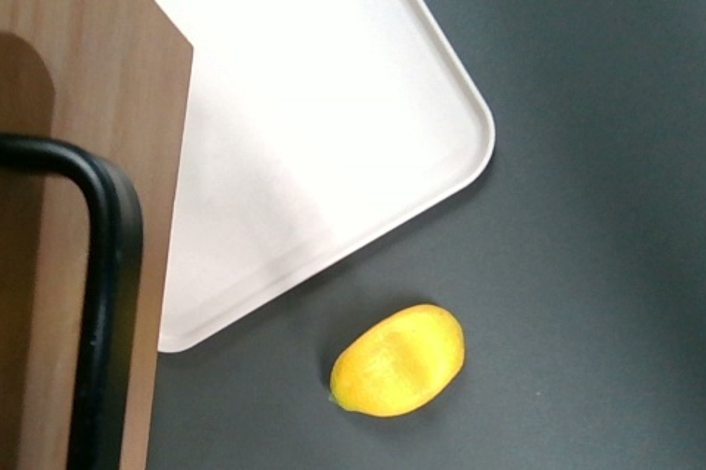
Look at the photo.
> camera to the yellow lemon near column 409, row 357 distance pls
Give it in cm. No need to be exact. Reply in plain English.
Measured from the camera, the yellow lemon near column 409, row 357 is 32 cm away.
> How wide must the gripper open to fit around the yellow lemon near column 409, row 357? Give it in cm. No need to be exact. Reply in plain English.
The real width of the yellow lemon near column 409, row 357 is roughly 5 cm.
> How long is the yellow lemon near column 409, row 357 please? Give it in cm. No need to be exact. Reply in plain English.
The object referred to as the yellow lemon near column 409, row 357 is roughly 8 cm long.
